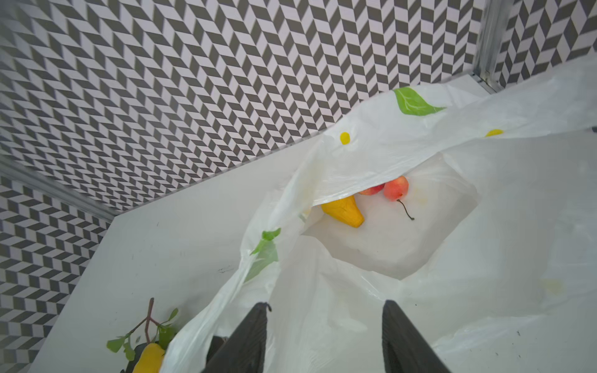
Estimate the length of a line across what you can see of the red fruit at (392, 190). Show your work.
Real span ≈ 4.1 cm
Endpoints: (384, 194), (408, 184)
Apparent span = √((408 − 384)² + (194 − 184)²) = 26 px
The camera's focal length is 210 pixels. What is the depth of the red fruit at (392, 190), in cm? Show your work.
Distance from the camera = focal length × real span ÷ apparent span = 210 × 4.1 ÷ 26 = 33.1 cm
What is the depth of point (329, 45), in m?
0.420
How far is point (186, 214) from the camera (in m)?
0.540
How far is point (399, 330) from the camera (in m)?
0.071
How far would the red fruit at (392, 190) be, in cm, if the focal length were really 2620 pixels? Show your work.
Distance from the camera = focal length × real span ÷ apparent span = 2620 × 4.1 ÷ 26 = 413.2 cm
